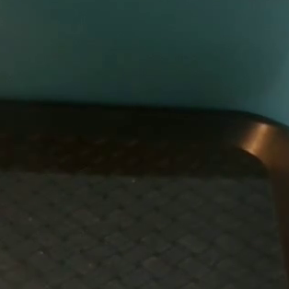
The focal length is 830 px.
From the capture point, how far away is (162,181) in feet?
1.251

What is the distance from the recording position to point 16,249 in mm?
340

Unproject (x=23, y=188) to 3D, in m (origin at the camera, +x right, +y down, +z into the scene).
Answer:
(-0.053, 0.020, 0.372)

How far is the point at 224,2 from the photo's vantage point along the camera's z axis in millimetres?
361

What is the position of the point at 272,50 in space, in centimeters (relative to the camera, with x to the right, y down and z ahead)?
(5.8, -4.3, 38.3)

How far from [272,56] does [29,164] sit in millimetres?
122

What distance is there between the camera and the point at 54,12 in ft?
1.222

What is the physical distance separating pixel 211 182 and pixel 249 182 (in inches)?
0.70

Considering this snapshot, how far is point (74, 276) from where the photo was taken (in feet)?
1.071

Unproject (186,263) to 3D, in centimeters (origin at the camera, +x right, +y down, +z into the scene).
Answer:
(1.7, 4.8, 33.5)

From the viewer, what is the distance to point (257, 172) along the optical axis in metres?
0.388

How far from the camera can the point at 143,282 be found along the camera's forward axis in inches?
12.78

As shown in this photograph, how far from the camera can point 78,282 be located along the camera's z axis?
1.061ft

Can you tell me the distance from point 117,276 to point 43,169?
3.09 inches

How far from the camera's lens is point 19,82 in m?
0.410

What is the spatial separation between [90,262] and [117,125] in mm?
92

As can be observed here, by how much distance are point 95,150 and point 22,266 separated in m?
0.086
